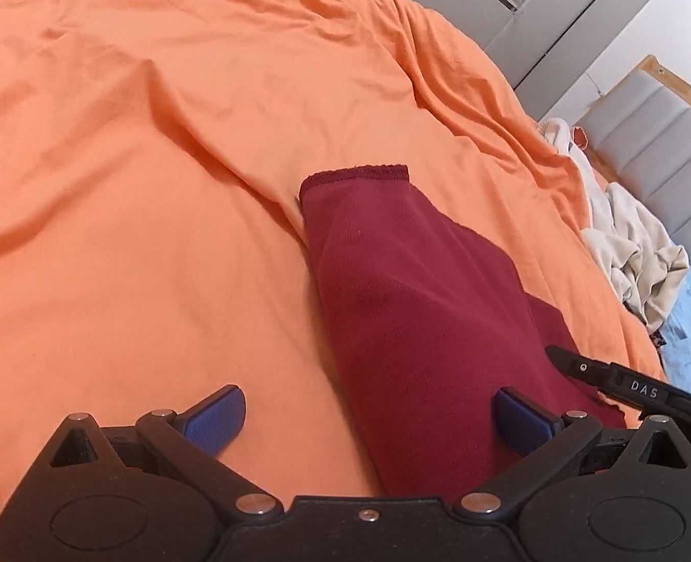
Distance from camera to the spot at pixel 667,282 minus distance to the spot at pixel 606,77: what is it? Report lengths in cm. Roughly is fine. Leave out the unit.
-89
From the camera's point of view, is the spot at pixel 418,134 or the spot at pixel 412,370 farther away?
spot at pixel 418,134
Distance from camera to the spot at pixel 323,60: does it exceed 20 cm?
Yes
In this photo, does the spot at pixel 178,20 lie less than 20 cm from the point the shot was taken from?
No
